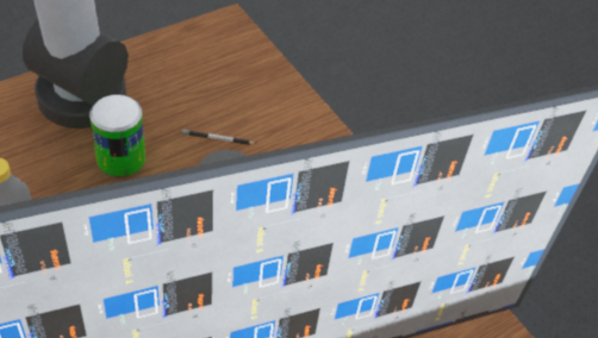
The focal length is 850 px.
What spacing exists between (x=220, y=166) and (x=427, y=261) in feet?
1.00

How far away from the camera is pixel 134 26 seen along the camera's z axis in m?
2.88

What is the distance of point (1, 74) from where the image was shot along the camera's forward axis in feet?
8.81

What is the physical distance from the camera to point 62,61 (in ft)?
4.20

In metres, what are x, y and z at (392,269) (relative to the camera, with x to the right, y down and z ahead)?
(0.094, 0.101, 0.849)

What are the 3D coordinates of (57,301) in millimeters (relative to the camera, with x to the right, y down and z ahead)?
(-197, 109, 696)

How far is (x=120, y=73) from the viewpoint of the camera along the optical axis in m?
1.35

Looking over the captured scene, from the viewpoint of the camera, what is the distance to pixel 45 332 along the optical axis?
724 millimetres

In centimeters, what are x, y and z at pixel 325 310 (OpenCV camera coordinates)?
(2.7, 14.4, 86.6)

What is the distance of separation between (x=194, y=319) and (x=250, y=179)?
196mm

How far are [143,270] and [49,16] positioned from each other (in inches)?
25.08

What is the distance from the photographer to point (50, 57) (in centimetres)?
128.8

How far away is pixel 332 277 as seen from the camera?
32.32 inches

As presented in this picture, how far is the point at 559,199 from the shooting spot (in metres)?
0.86

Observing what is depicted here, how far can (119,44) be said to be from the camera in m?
1.31
